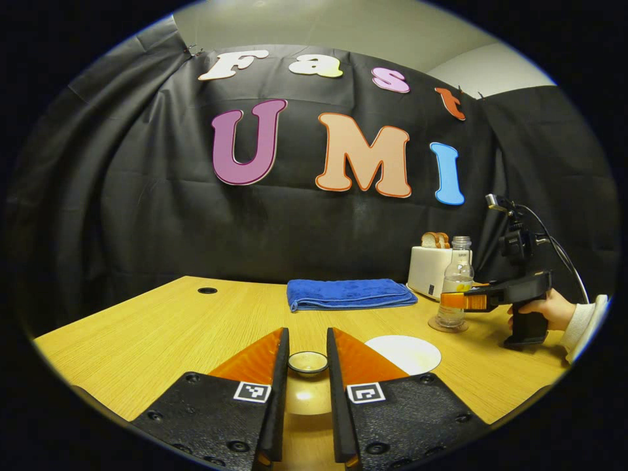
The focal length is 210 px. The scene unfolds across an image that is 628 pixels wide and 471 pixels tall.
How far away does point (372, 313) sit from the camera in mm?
410

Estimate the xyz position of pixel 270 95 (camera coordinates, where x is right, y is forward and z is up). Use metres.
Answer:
(-0.156, 0.599, 0.591)

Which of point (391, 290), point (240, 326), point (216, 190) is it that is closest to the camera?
point (240, 326)

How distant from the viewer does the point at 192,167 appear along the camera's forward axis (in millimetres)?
565

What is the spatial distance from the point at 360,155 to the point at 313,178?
7.27 inches

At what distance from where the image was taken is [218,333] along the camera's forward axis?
0.264 m

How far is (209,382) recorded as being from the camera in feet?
0.195

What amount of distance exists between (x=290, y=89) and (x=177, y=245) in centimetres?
75.4

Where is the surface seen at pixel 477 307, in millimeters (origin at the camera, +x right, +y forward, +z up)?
(236, 216, -115)

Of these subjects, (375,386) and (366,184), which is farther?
(366,184)

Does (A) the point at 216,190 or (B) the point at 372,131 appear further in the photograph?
(B) the point at 372,131

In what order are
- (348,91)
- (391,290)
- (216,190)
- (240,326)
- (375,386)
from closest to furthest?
(375,386), (240,326), (391,290), (216,190), (348,91)

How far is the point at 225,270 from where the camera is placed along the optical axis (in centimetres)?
61.6

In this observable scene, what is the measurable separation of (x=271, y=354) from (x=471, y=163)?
1039mm

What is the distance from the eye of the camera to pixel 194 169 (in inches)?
22.34

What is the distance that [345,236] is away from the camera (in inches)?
25.73

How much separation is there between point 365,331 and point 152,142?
32.03 inches

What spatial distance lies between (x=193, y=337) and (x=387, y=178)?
2.360 ft

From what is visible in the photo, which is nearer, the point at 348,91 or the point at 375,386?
the point at 375,386

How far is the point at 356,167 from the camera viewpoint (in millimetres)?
635

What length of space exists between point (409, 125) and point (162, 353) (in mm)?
1032

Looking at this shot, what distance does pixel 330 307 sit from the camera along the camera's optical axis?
16.80 inches

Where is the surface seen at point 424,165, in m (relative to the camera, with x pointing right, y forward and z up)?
(0.432, 0.693, 0.309)
